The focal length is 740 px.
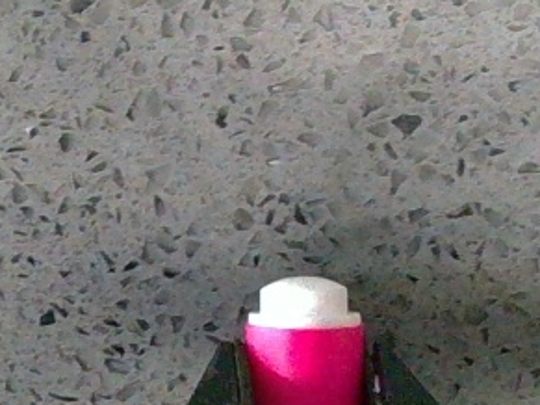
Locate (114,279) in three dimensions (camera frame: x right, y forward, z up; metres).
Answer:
(-0.023, 0.107, -0.011)

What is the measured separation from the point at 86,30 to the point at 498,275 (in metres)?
0.071

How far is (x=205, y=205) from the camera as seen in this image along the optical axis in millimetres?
108

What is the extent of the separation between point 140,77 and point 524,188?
0.059m

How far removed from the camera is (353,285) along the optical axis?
0.108 m

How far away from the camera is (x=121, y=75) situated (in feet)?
0.361

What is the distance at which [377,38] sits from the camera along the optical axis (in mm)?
111

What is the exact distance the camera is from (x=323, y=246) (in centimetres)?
10.8

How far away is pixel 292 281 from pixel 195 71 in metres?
0.036

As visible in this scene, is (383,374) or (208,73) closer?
(383,374)

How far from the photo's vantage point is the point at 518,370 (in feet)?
0.351

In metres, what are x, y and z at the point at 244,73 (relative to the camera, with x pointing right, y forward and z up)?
(-0.004, 0.110, 0.019)

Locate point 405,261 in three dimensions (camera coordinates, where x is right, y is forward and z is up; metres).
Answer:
(0.019, 0.108, -0.008)

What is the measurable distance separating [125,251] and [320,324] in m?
0.034

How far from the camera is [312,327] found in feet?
0.292

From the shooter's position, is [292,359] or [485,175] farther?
[485,175]

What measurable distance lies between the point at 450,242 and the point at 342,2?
3.9 centimetres

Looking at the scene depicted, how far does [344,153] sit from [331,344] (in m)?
0.031

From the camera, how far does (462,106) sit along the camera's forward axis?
0.110m

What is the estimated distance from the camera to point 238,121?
11.0 cm

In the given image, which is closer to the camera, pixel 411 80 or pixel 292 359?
pixel 292 359
